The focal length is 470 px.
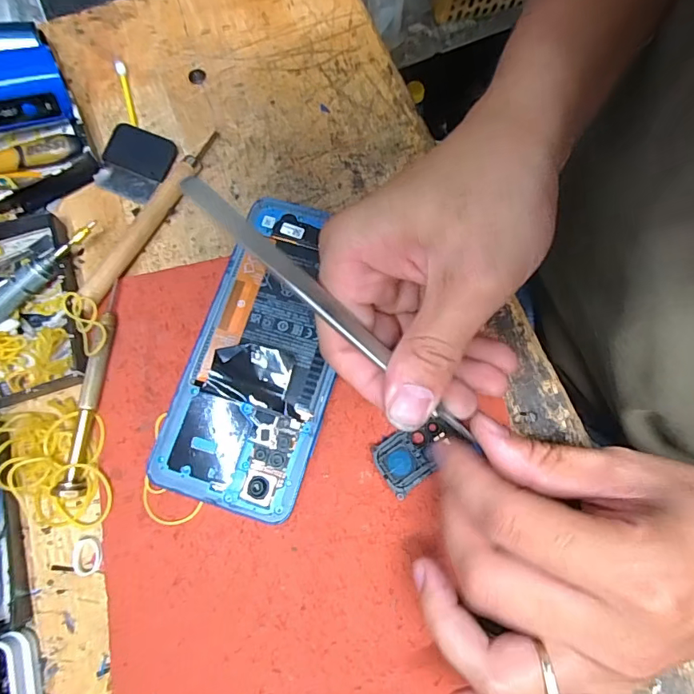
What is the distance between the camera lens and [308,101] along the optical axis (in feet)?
0.93

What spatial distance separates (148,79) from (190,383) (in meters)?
0.20

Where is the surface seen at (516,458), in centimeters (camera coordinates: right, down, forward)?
(6.8, 4.5, 18.6)

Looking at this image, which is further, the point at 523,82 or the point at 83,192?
the point at 83,192

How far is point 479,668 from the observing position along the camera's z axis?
16.3 centimetres

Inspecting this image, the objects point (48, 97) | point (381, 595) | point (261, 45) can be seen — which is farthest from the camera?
point (261, 45)

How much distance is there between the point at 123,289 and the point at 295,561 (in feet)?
0.54

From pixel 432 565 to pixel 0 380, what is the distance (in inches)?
9.02

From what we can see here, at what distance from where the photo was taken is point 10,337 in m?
0.24

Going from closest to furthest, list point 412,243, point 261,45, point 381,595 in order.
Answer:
point 412,243 → point 381,595 → point 261,45

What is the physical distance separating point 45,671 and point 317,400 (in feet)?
0.56

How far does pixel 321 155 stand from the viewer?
10.76 inches

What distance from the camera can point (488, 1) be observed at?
486 mm

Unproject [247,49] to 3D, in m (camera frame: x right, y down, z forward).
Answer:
(-0.062, -0.187, 0.292)

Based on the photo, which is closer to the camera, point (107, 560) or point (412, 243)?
point (412, 243)

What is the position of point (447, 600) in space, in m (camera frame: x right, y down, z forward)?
(0.039, 0.098, 0.180)

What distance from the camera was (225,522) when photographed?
220 millimetres

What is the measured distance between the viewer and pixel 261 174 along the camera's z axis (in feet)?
0.89

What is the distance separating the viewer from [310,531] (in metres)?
0.22

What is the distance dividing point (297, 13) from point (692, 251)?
0.27 m

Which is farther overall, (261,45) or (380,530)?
(261,45)

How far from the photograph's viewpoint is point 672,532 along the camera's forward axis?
15.1cm

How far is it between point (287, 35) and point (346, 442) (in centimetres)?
25.5
